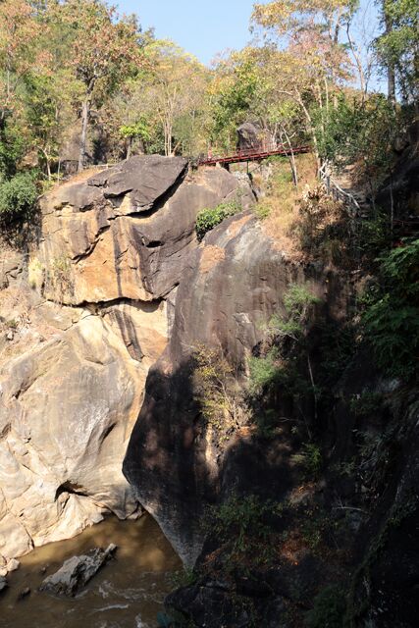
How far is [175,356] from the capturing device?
17.0 m

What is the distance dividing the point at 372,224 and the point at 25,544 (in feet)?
56.3

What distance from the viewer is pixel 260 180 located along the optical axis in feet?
68.1

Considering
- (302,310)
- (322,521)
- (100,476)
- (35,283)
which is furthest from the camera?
(35,283)

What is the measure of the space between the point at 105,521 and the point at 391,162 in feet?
58.1

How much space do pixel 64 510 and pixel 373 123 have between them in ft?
60.7

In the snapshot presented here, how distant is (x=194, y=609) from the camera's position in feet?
34.5

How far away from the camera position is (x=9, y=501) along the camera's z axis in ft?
60.4

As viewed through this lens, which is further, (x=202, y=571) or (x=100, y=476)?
(x=100, y=476)

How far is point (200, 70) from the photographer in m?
35.9

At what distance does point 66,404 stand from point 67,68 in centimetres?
2166

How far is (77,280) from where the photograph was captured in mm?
22109

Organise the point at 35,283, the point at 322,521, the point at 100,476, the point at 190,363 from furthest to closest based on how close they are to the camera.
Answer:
the point at 35,283, the point at 100,476, the point at 190,363, the point at 322,521

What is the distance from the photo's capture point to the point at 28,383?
1994cm

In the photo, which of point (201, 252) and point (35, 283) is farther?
point (35, 283)

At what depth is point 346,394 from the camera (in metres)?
10.7

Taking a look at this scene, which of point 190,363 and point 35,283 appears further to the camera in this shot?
point 35,283

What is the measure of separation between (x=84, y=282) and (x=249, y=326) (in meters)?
10.1

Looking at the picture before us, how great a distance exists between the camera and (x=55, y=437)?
19.3 m

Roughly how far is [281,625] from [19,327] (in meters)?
17.6

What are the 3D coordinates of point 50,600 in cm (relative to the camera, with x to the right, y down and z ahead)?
(-538, 969, 1557)

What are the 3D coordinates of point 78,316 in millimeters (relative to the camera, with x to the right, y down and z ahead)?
(-6377, 120, 22469)

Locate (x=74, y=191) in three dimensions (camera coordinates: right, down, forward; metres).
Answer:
(-6.34, -5.72, 21.52)
